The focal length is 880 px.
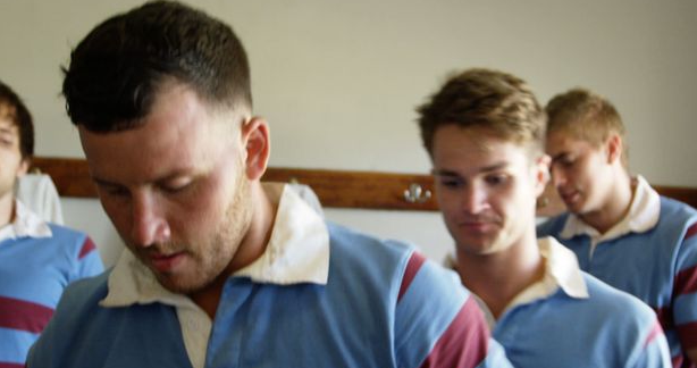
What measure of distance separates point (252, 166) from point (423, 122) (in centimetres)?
68

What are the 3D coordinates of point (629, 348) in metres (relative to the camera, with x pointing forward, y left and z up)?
(1.35, -0.44, -0.26)

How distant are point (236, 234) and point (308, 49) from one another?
79.1 inches

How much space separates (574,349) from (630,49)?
2.18 meters

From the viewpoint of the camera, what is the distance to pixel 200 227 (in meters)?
0.97

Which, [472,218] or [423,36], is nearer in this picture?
[472,218]

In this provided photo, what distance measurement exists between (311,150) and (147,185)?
1962mm

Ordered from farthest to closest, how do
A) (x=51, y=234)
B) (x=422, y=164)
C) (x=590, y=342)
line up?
(x=422, y=164) > (x=51, y=234) > (x=590, y=342)

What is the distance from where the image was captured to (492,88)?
1.58 m

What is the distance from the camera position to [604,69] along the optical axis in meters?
3.25

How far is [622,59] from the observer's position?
326 cm

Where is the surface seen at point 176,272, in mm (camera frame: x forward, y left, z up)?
(984, 192, -99)

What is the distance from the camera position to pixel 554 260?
1.51 metres

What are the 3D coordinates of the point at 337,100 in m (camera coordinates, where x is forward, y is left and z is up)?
(2.96, 0.03, 0.28)

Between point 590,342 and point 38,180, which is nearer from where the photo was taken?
point 590,342

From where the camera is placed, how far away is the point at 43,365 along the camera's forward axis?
1084 millimetres

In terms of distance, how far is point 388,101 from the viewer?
3004 mm

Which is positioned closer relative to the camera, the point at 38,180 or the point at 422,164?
the point at 38,180

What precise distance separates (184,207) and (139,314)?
17cm

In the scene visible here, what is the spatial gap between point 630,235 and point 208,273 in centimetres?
132

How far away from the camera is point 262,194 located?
110cm

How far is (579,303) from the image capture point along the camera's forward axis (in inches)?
56.1

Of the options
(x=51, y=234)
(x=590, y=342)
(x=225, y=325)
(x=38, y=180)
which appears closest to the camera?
(x=225, y=325)
